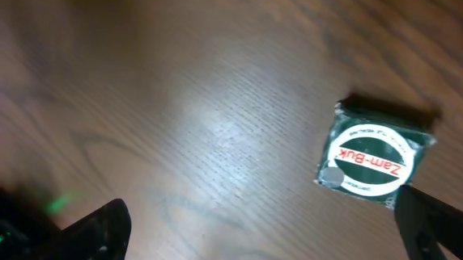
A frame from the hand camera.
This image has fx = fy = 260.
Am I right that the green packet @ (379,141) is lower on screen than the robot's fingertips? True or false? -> false
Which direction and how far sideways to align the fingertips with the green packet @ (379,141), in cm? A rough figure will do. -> right 8 cm
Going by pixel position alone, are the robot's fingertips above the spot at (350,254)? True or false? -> true
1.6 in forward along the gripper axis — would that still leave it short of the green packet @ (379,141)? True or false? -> true
